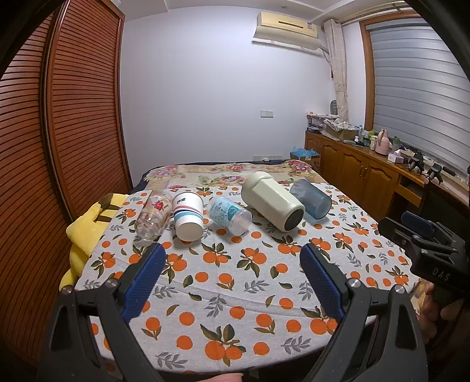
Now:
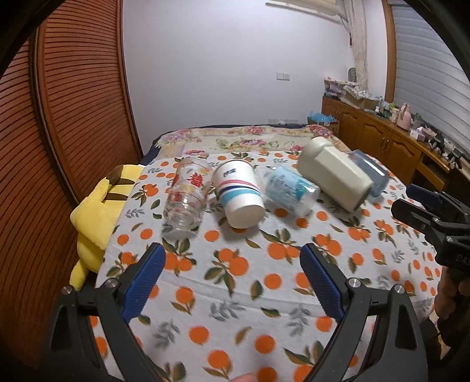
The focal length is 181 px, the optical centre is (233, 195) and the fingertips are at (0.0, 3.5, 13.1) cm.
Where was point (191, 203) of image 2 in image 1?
[156, 223]
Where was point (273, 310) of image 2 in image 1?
[196, 296]
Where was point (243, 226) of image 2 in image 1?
[189, 240]
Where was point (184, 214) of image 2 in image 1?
[150, 230]
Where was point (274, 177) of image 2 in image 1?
[214, 204]
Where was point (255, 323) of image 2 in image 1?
[182, 303]
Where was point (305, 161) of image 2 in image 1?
[245, 192]
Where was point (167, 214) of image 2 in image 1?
[137, 228]
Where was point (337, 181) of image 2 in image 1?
[268, 206]
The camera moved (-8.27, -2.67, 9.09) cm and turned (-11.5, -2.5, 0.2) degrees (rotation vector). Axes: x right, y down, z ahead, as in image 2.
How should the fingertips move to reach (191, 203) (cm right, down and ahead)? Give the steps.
Match in image 1: (156, 223)
Lens distortion: too large to triangulate
Depth ≈ 23.4 cm
Right of the camera = (x - centre x) * depth / focal length = (191 - 233) * 23.4 / 181 = -5.4 cm
Down from the camera = (y - centre y) * depth / focal length = (203 - 195) * 23.4 / 181 = 1.0 cm
Offset = (right, down, depth) - fingertips = (-5.4, 1.0, 23.4) - (0.0, 3.5, 13.1) = (-5.4, -2.5, 10.3) cm
Would closing now pinch that exact spot? no
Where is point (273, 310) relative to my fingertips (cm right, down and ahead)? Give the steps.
Match in image 1: (196, 296)
Lens distortion: too large to triangulate
Depth ≈ 16.0 cm
Right of the camera ≈ 4.1 cm
Down from the camera ≈ 12.2 cm
Offset = (right, down, depth) - fingertips = (4.1, 12.2, 16.0) - (0.0, 3.5, 13.1) = (4.1, 8.7, 2.9) cm
Would closing now pinch that exact spot? no
